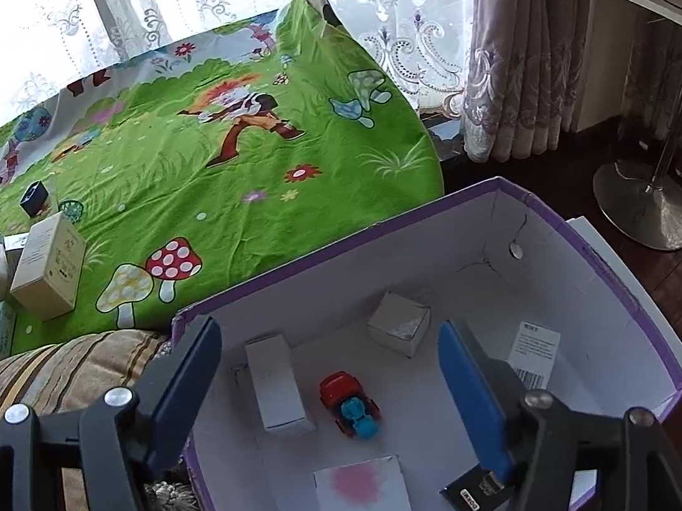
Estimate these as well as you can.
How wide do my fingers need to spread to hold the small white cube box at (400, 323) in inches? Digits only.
2.0
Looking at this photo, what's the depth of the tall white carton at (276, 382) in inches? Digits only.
11.6
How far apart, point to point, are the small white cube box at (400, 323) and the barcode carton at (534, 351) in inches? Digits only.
4.8
